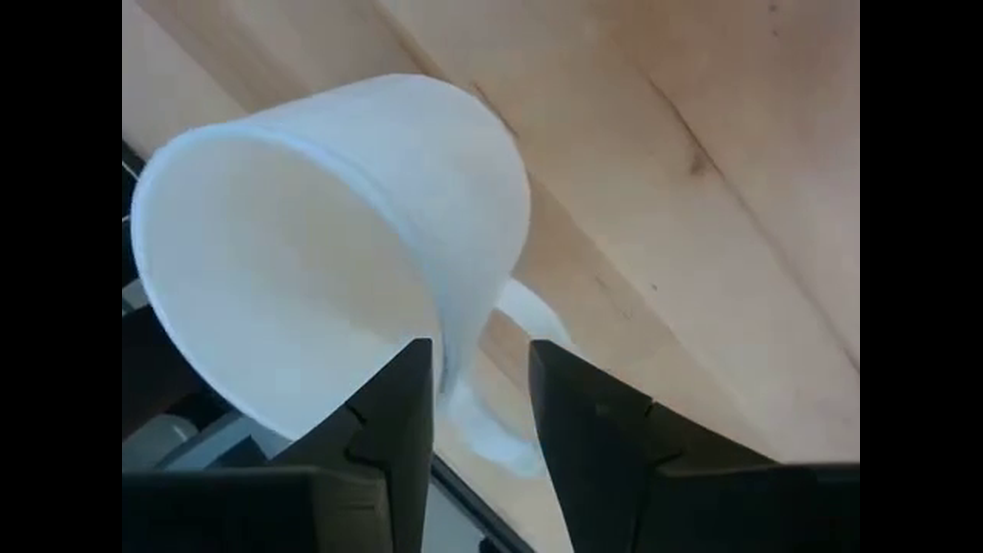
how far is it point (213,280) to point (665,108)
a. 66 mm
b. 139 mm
b.
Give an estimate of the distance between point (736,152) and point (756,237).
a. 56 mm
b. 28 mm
b.
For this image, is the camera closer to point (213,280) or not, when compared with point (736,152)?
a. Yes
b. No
a.
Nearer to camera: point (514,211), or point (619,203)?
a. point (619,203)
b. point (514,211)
b.
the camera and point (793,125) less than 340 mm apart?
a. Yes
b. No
a.
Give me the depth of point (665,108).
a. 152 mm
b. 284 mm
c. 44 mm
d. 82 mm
a.
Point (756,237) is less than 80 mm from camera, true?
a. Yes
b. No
b.
